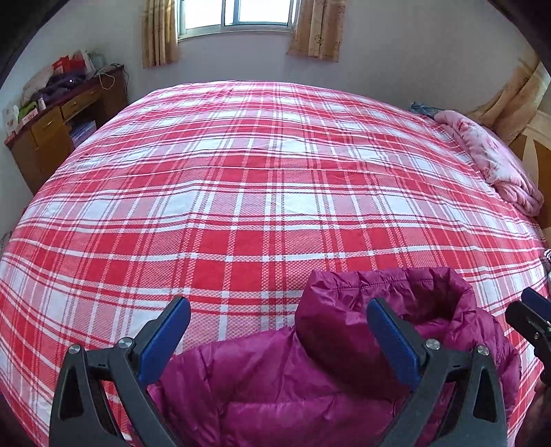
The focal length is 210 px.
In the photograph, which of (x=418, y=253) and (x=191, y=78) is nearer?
(x=418, y=253)

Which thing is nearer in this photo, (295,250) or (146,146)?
(295,250)

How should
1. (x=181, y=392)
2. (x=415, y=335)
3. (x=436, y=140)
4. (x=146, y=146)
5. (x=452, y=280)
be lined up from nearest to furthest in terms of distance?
(x=415, y=335) → (x=181, y=392) → (x=452, y=280) → (x=146, y=146) → (x=436, y=140)

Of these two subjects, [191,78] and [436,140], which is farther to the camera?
[191,78]

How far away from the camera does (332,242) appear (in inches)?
9.49

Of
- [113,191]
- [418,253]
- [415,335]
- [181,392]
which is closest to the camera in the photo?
[415,335]

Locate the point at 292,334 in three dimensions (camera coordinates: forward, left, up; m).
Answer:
(0.158, -0.012, -0.078)

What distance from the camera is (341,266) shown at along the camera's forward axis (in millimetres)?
223

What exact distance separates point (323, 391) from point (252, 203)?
22.5 centimetres

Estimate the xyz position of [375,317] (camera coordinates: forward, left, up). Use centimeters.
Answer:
(9.5, -5.0, -4.1)

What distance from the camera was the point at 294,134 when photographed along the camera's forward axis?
409 mm

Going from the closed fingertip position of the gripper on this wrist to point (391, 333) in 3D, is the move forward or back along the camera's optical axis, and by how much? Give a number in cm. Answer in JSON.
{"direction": "back", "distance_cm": 5.3}

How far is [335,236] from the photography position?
0.810 feet

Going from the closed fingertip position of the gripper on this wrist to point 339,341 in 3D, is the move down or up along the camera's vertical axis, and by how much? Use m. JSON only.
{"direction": "down", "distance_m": 0.037}

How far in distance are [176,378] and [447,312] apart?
0.270 m

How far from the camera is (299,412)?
11.1 centimetres

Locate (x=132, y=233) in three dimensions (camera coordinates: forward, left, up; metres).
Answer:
(0.230, 0.188, 0.005)

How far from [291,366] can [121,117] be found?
2.820 ft

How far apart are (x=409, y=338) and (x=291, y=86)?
0.922m

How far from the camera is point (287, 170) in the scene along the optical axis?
1.060 ft

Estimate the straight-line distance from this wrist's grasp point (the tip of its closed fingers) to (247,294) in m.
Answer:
0.075

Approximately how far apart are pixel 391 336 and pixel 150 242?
25.4 centimetres

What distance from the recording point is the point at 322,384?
0.130 metres

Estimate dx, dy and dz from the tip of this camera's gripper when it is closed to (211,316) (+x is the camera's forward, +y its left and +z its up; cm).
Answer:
(5.0, 6.1, -3.9)

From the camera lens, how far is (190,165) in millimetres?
315

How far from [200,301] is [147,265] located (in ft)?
0.264

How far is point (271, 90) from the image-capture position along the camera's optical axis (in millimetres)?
642
